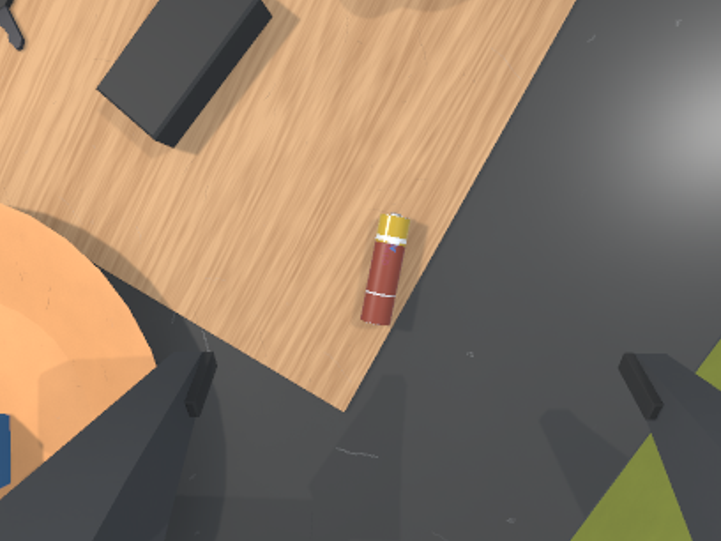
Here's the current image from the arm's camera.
The camera is separated from the block @ (x=184, y=48) by 229 mm.
From the viewpoint of this photo, the plate @ (x=11, y=336) is 264 mm away.
The distance from the camera to the battery @ (x=386, y=269) is 224 mm.
Relative to the camera, the spot at (x=209, y=142) sits at a depth of 250 mm.
